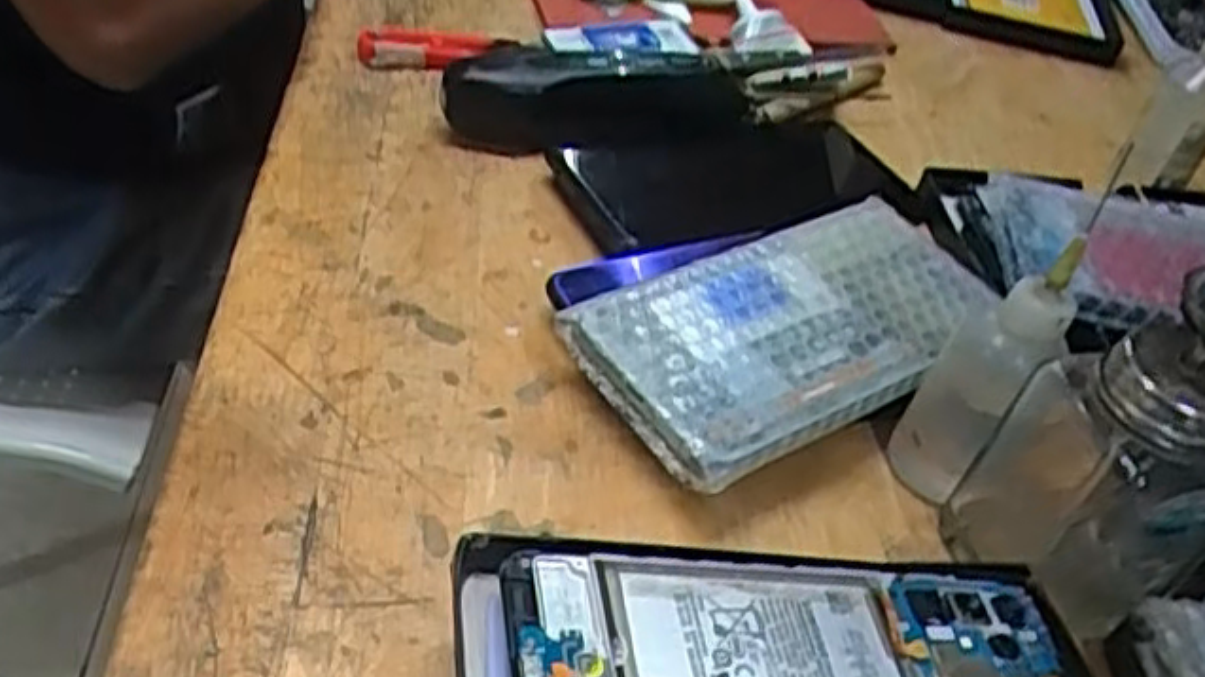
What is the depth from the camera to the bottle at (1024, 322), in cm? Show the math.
Edge pixels: (1133, 148), (886, 454)
Real size across the line of sight ≈ 12.2 cm
Size in pixels = sqrt((1133 - 886)^2 + (454 - 148)^2) = 393 px
Focal length ≈ 1160 px
Depth = focal length * real size / size in pixels = 1160 * 12.2 / 393 = 36.0 cm
